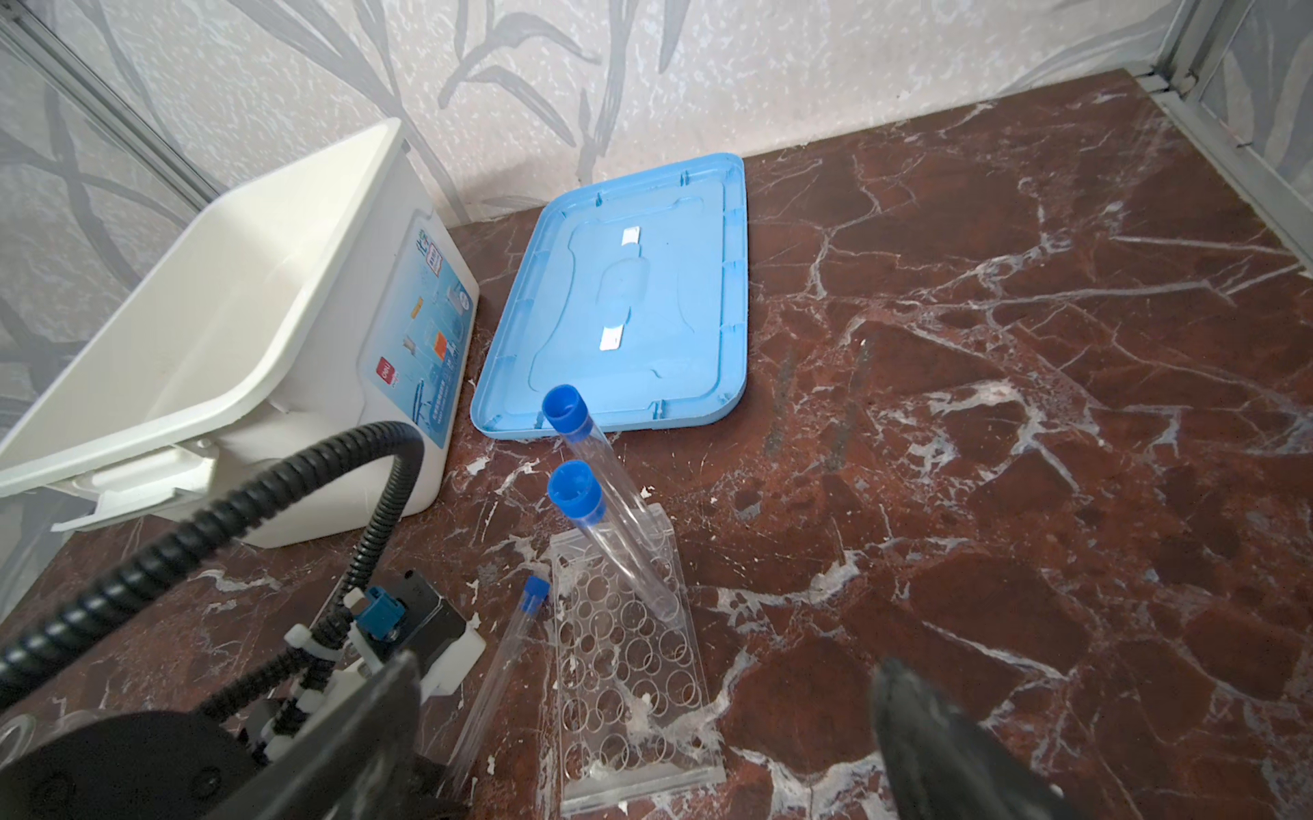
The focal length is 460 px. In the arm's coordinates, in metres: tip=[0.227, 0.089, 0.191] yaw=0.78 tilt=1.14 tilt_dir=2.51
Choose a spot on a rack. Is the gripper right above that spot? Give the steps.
Rack: at (624, 682)
Spot straight below the gripper: (751, 740)
Error right in the picture ≈ -0.069 m
Error up in the picture ≈ 0.029 m
Picture right, in the arm's axes = (cos(yaw), sin(yaw)) = (cos(0.78), sin(0.78)) = (0.711, 0.703)
Picture up, in the arm's axes = (-sin(yaw), cos(yaw)) = (-0.703, 0.711)
Move = error right × picture right + error up × picture up = -0.069 × (0.711, 0.703) + 0.029 × (-0.703, 0.711) = (-0.069, -0.028) m
Target = tip + move = (0.227, 0.089) + (-0.069, -0.028) = (0.158, 0.061) m
Distance to move = √((-0.069)² + (-0.028)²) = 0.074 m
Lined up (within 0.02 m)? 0.074 ≥ 0.02, so no
